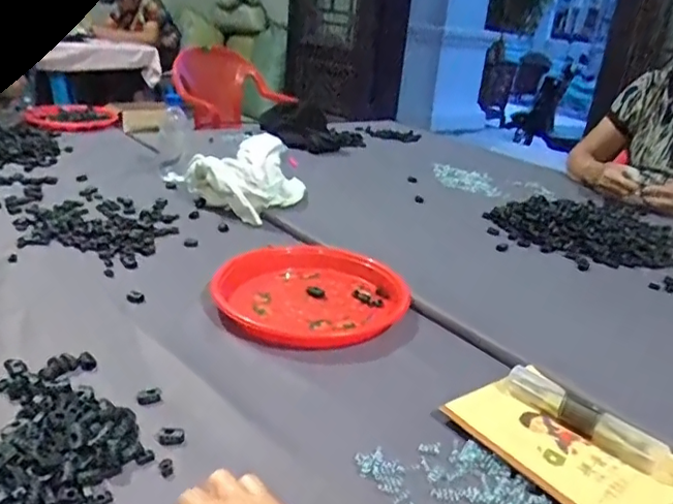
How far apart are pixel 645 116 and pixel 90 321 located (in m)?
1.454

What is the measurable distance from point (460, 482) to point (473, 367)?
25.4 centimetres

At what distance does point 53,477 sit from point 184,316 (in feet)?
0.988

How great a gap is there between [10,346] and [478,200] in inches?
36.67

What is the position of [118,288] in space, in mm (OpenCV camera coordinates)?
(-294, 49, 793)

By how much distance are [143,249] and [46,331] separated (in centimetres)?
26.0

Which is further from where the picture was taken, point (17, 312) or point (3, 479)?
point (17, 312)

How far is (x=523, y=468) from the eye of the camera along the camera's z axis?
51.4 cm

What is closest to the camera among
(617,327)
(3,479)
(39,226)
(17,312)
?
(3,479)

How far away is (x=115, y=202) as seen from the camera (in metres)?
1.109

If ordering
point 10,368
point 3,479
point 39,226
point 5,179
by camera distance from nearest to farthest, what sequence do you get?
1. point 3,479
2. point 10,368
3. point 39,226
4. point 5,179

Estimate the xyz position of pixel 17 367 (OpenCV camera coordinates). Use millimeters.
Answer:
(-327, 118, 604)

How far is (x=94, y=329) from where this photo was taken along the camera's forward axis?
692 mm

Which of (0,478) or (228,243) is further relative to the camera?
(228,243)

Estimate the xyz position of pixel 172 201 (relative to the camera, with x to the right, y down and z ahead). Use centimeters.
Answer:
(-32.0, -9.8, 114.4)

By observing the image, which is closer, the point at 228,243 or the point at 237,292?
the point at 237,292

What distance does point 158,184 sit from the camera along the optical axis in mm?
1253

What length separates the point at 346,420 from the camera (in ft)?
1.794

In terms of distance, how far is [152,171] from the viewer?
130.9 centimetres

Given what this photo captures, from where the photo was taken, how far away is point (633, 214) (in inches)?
48.83

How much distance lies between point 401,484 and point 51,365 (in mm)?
368

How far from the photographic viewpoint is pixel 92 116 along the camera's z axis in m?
1.777

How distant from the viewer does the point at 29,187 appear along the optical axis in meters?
1.146
